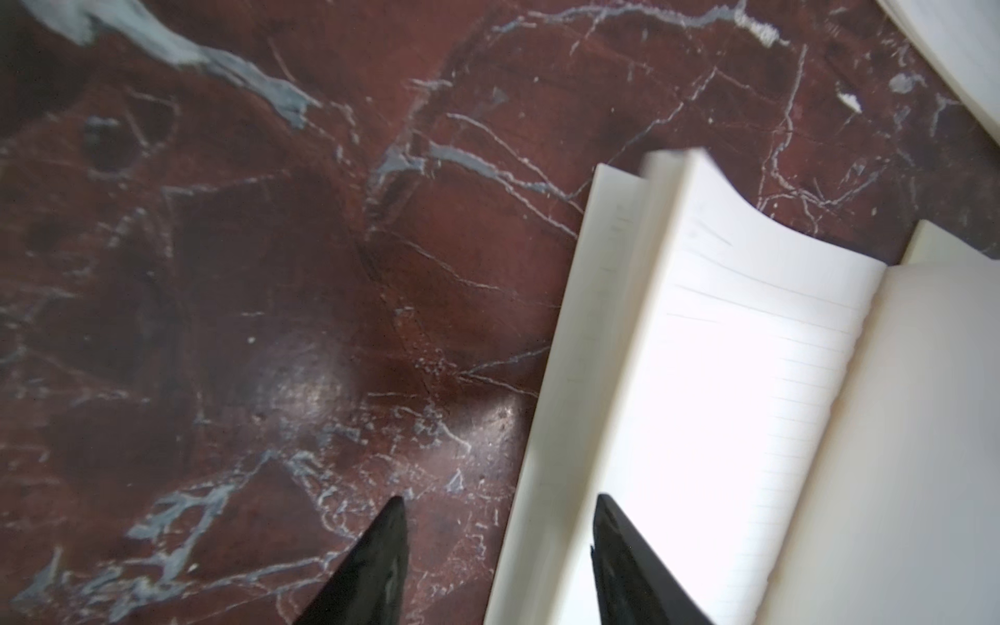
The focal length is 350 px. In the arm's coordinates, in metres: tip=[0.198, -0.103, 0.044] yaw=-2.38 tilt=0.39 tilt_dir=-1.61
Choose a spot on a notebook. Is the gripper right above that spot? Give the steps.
Notebook: pixel (713, 374)
Spot straight below the gripper: (472, 439)
Error right in the picture ≈ 0.097 m
Error up in the picture ≈ 0.016 m
Picture right, in the arm's axes = (cos(yaw), sin(yaw)) = (cos(-2.38), sin(-2.38)) = (-0.724, -0.690)
Picture up, in the arm's axes = (-sin(yaw), cos(yaw)) = (0.690, -0.724)
Move = error right · picture right + error up · picture up = 0.097 · (-0.724, -0.690) + 0.016 · (0.690, -0.724) = (-0.059, -0.079) m
Target = tip + move = (0.198, -0.103) + (-0.059, -0.079) = (0.139, -0.182) m
Distance to move = √((-0.059)² + (-0.079)²) = 0.099 m
Lined up (within 0.02 m)? 0.099 ≥ 0.02, so no
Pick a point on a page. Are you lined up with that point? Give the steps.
Page: pixel (758, 298)
Spot straight below the gripper: (472, 439)
Error right in the picture ≈ 0.118 m
Error up in the picture ≈ 0.045 m
Picture right, in the arm's axes = (cos(yaw), sin(yaw)) = (cos(-2.38), sin(-2.38)) = (-0.724, -0.690)
Picture up, in the arm's axes = (-sin(yaw), cos(yaw)) = (0.690, -0.724)
Move = error right · picture right + error up · picture up = 0.118 · (-0.724, -0.690) + 0.045 · (0.690, -0.724) = (-0.054, -0.114) m
Target = tip + move = (0.198, -0.103) + (-0.054, -0.114) = (0.144, -0.217) m
Distance to move = √((-0.054)² + (-0.114)²) = 0.126 m
Lined up (within 0.02 m)? 0.126 ≥ 0.02, so no
